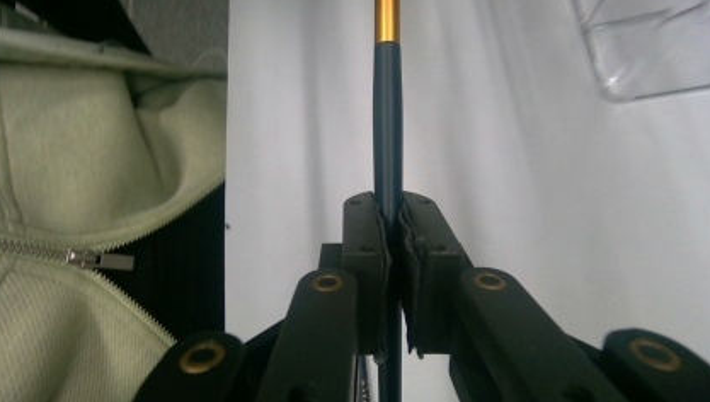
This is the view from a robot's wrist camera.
The point at (453, 288) has a depth from the camera of 3 inches.
Looking through the camera, the point at (17, 109) is about 8 inches away.
Seen from the camera, the point at (157, 149) lies at a depth of 11 inches.
The distance between the lens and the point at (557, 200) is 7 inches.
The depth of the point at (700, 113) is 7 inches.
In this image, the depth of the point at (600, 363) is roughly 2 inches.
